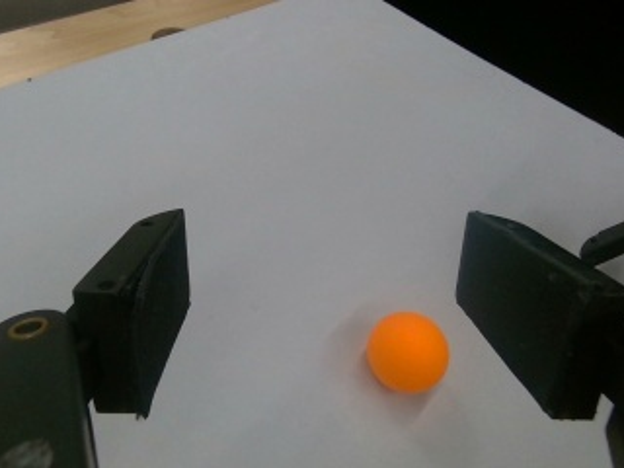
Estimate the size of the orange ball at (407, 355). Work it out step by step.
Actual size ≈ 3.9 cm
Edge pixels: (407, 312), (407, 392)
Apparent size = 392 - 312 = 80 px
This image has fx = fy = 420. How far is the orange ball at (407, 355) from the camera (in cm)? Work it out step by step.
Depth = focal length × actual size / apparent size = 420 × 3.9 / 80 = 20.5 cm
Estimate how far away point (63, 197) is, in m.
0.262
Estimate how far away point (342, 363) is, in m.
0.228
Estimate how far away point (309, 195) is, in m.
0.298
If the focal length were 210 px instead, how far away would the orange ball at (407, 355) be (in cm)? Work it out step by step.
Depth = focal length × actual size / apparent size = 210 × 3.9 / 80 = 10.2 cm
